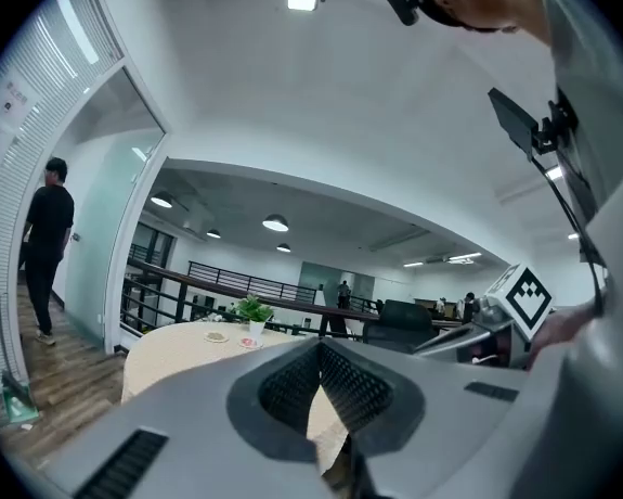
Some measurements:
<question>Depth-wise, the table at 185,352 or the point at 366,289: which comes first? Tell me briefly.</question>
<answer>Should be the table at 185,352.</answer>
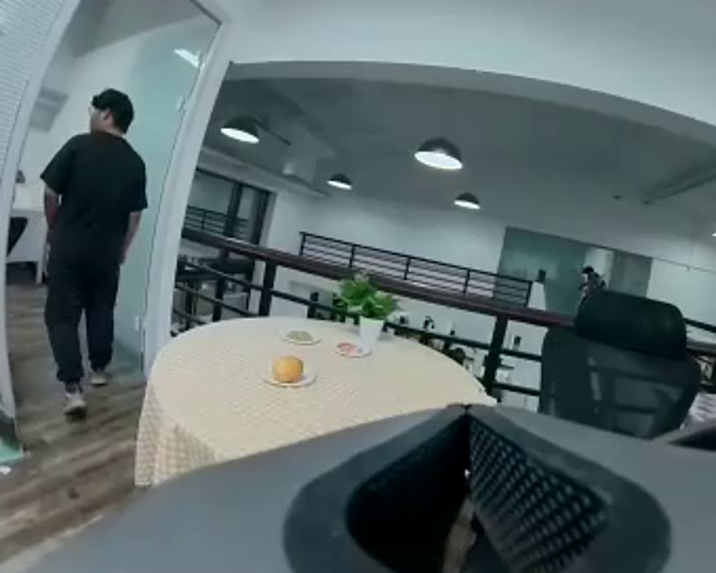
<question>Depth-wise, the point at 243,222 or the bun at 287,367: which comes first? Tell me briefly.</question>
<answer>Should be the bun at 287,367.</answer>
